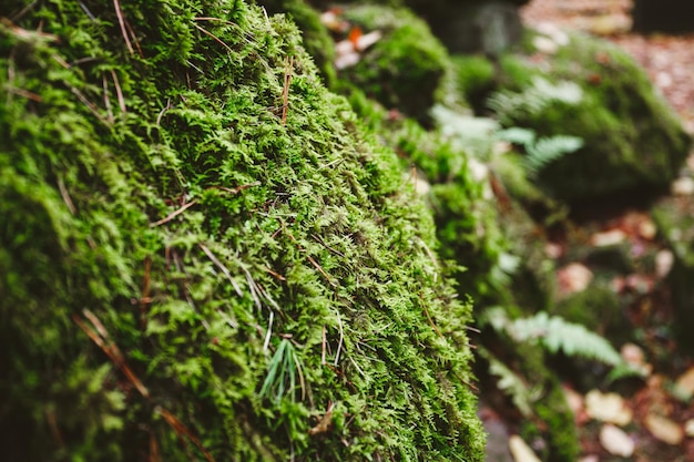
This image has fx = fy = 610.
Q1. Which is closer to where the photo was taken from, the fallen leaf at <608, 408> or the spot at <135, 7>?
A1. spot at <135, 7>

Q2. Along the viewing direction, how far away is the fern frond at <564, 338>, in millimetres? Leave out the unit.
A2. 994

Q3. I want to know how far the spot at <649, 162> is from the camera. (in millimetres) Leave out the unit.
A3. 1428

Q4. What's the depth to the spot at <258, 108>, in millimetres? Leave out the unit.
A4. 599

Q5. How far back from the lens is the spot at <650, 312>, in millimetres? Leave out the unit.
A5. 1244

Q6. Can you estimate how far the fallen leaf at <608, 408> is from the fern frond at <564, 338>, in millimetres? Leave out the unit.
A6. 212

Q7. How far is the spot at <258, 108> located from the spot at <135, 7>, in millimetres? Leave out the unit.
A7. 141

